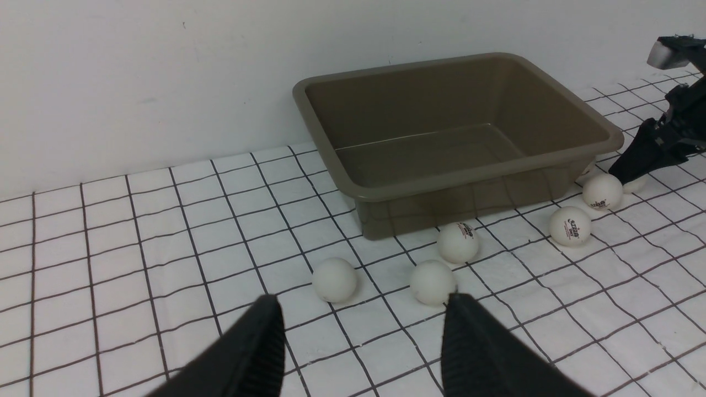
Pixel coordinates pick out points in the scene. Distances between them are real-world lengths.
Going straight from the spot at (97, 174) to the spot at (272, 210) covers 210 millimetres.
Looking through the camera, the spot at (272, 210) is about 544 millimetres away.
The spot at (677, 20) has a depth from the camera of 765 millimetres.
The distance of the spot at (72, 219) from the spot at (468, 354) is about 530 millimetres.
